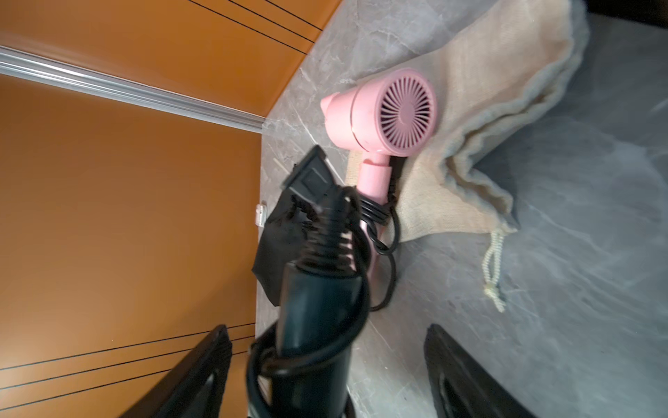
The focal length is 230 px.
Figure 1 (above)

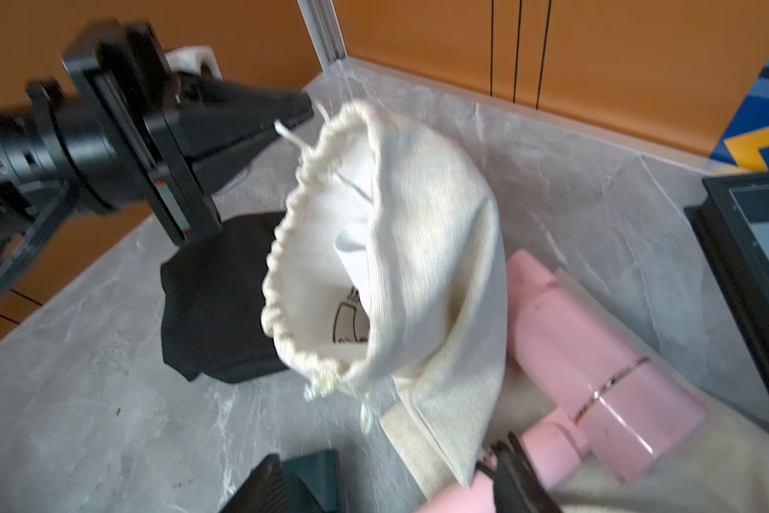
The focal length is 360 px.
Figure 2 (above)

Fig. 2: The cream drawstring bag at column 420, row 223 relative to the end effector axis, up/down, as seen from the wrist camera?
3.0 cm up
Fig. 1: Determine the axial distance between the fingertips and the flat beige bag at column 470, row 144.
Around 7.8 cm
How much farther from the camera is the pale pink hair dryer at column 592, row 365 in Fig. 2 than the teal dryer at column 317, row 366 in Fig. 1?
14.2 cm
